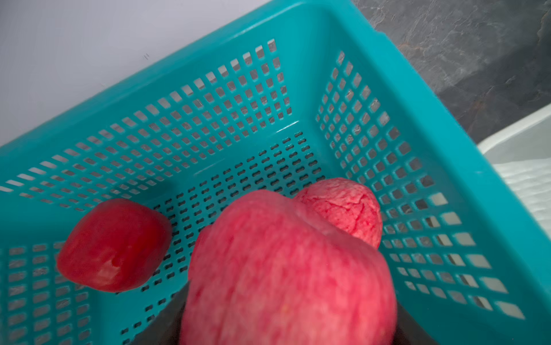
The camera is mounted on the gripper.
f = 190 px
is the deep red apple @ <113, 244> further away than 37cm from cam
No
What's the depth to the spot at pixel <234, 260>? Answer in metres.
About 0.062m
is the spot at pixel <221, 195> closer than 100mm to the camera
No
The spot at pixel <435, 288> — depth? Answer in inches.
About 5.4in
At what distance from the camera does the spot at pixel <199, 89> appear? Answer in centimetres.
About 15.5cm
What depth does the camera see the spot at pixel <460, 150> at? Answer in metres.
About 0.094m
